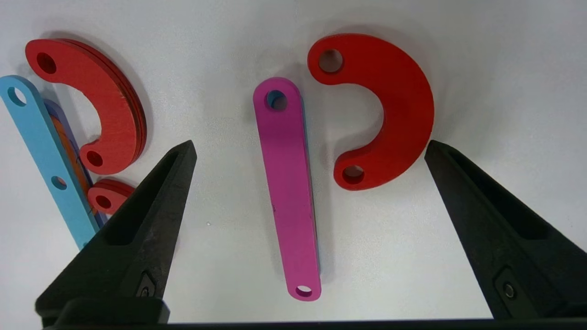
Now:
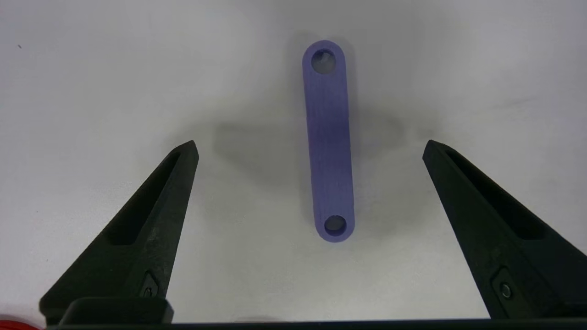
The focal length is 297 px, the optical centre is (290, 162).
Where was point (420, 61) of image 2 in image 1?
out of view
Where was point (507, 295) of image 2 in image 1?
on the gripper
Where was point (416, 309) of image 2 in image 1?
out of view
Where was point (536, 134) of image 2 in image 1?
out of view
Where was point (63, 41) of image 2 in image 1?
out of view
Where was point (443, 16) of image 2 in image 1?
out of view
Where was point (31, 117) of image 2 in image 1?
out of view
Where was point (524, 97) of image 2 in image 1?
out of view
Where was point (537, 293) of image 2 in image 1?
on the gripper
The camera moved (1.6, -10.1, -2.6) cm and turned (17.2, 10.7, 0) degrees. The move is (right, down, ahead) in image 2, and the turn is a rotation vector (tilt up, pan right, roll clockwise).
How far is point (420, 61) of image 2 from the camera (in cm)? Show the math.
Match in image 1: out of view, so can't triangulate
Depth by eye: about 12.8 cm
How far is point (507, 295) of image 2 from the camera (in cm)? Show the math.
Match in image 1: it moves with the camera, so can't triangulate
Depth by eye: about 7.6 cm
